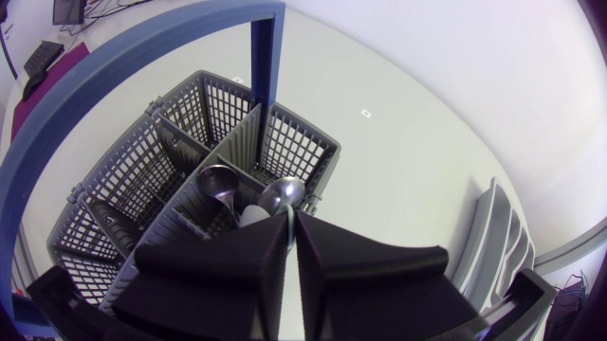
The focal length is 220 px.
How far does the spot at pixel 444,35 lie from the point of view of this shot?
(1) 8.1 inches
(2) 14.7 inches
(2)
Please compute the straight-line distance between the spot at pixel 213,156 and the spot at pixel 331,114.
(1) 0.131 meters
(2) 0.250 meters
(2)
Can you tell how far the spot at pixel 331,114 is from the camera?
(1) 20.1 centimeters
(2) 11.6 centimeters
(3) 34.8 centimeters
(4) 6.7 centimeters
(3)
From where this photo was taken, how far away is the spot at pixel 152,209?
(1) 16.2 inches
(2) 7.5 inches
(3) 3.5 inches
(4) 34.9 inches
(2)
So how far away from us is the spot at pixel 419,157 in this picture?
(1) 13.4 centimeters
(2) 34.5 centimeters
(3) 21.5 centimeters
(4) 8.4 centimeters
(2)
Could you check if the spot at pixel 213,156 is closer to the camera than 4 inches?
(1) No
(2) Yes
(1)
